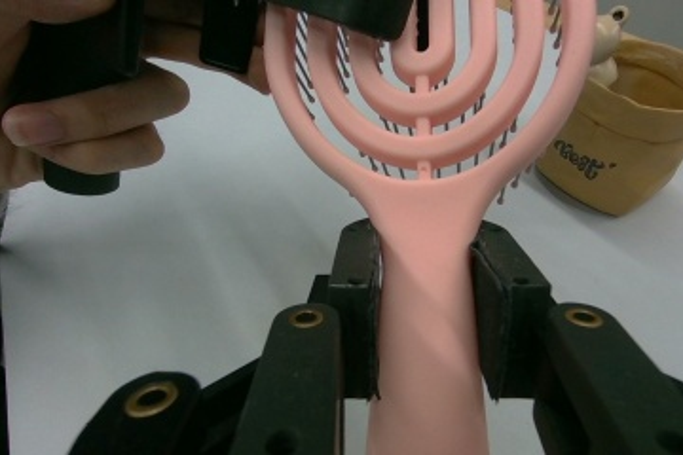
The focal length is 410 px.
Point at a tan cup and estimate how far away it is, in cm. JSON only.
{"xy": [611, 158], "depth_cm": 22.5}
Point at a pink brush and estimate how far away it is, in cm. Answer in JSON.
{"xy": [424, 205], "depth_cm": 9.4}
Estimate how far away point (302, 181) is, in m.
0.29
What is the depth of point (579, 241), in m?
0.24
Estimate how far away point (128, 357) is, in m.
0.21
